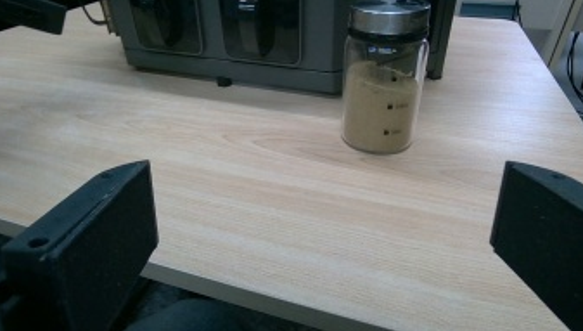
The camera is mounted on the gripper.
**Question:** Looking at this photo, what's the depth of the brown-filled jar at (383, 73)?
**Answer:** 9.7 in

**Question:** distance camera pixel (336, 203)
**Answer:** 9.2 in

**Question:** Between pixel (172, 84) and the brown-filled jar at (383, 73), what's the distance?
**Answer:** 9.5 in

**Question:** Is it the case that pixel (582, 142) is closer to the camera than pixel (286, 97)?
**Answer:** yep

**Question:** Answer this for the image: pixel (336, 64) closer to the camera than pixel (172, 84)?
**Answer:** yep

**Question:** Estimate how far from the lens pixel (38, 4) is.
**Answer:** 12.2 in

**Question:** Distance from camera to pixel (511, 106): does it exceed 20 in?
**Answer:** nope

